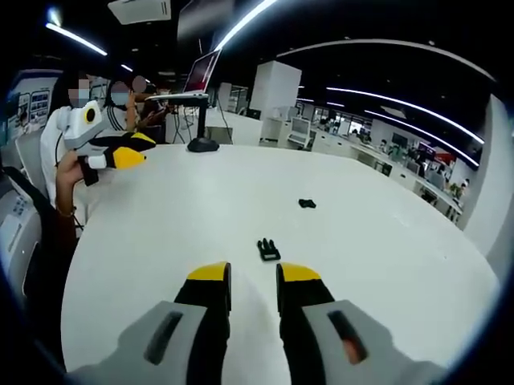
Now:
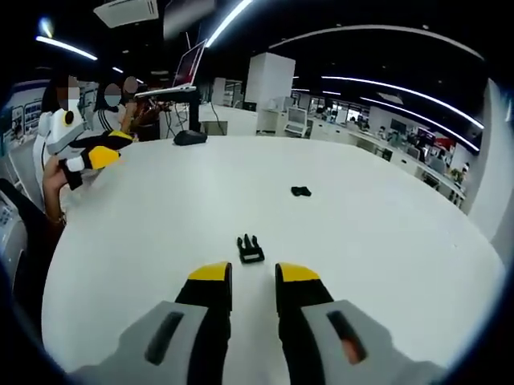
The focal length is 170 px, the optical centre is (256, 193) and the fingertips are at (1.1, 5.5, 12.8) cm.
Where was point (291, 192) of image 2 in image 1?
[299, 204]
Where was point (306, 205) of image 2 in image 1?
[311, 216]
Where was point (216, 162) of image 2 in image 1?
[227, 170]
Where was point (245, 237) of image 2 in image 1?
[264, 240]
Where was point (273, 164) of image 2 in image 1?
[282, 177]
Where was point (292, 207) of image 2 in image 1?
[299, 217]
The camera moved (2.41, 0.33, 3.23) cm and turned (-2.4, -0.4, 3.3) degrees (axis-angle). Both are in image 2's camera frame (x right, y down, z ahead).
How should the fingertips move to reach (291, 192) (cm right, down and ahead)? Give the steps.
In image 1: (299, 204)
Lens distortion: small
Without the rotation = (299, 204) rotated by (2.4, 0.4, -3.3) degrees = (301, 194)
Shift in x = 301 - 291 = 10 px
Pixels from centre = 301 - 256 = 45 px
Depth = (focal length * move right - pixels from centre * move ahead) / shift = (170 * 2.41 - 45 * 3.23) / 10 = (409.7 - 145.35) / 10 = 264.35 / 10 = 26.4 cm
Right of the camera ≈ 5.6 cm
Down from the camera ≈ 0.0 cm
Offset = (right, down, depth) - fingertips = (5.6, 0.0, 26.4) - (1.1, 5.5, 12.8) = (4.5, -5.5, 13.6) cm
Is that point where the fingertips would close? no
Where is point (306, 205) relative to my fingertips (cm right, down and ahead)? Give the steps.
In image 1: (311, 216)
Lens distortion: small
Without the rotation = (311, 216) rotated by (2.4, 0.4, -3.3) degrees = (313, 206)
Shift in x = 313 - 306 = 7 px, too small to triangulate
Depth by eye ≈ 23.4 cm
Right of the camera ≈ 7.1 cm
Down from the camera ≈ 1.8 cm
Offset = (right, down, depth) - fingertips = (7.1, 1.8, 23.4) - (1.1, 5.5, 12.8) = (6.0, -3.7, 10.6) cm
Is that point where the fingertips would close? no
